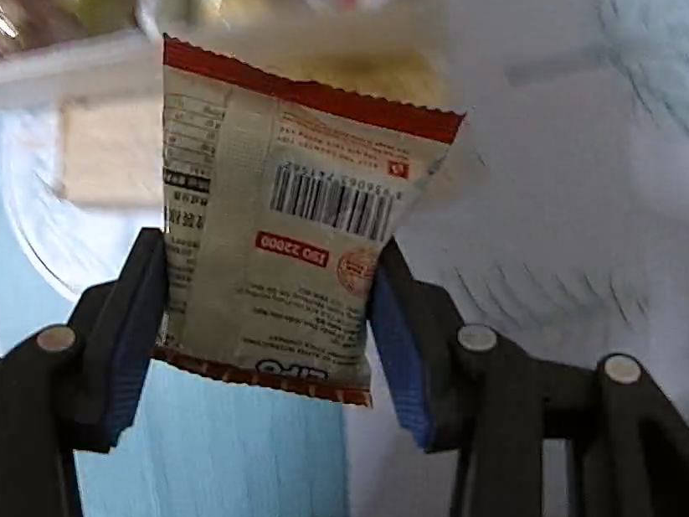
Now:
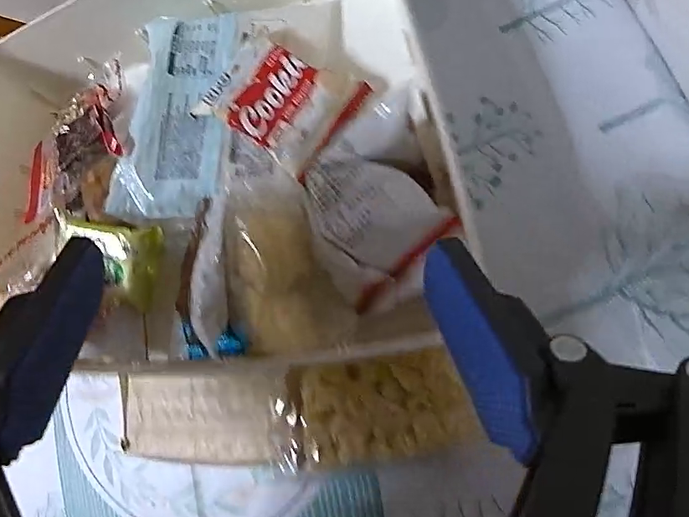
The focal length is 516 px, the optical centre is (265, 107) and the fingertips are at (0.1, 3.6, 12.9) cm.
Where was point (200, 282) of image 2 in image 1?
out of view
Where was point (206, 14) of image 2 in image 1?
out of view
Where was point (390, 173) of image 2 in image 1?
out of view
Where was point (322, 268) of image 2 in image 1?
out of view
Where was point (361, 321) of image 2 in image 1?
[332, 16]
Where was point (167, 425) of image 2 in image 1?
[103, 160]
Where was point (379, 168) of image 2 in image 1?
out of view
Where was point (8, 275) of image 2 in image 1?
out of view
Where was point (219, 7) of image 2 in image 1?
out of view
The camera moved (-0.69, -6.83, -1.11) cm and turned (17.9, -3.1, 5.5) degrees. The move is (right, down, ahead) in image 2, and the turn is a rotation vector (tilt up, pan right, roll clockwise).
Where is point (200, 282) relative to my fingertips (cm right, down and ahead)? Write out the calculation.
Same point in image 1: out of view, so can't triangulate
Estimated depth ≈ 22.9 cm
Right of the camera ≈ -3.0 cm
Down from the camera ≈ 8.1 cm
Offset = (right, down, depth) - fingertips = (-3.0, 8.1, 22.9) - (0.1, 3.6, 12.9) = (-3.1, 4.5, 10.0) cm
Is that point where the fingertips would close? no
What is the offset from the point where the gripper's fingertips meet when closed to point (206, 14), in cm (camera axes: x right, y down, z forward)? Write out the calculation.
Same point in image 1: out of view, so can't triangulate
Estimated depth ≈ 36.3 cm
Right of the camera ≈ -4.2 cm
Down from the camera ≈ -6.7 cm
Offset = (right, down, depth) - fingertips = (-4.2, -6.7, 36.3) - (0.1, 3.6, 12.9) = (-4.3, -10.3, 23.4) cm
Is that point where the fingertips would close? no
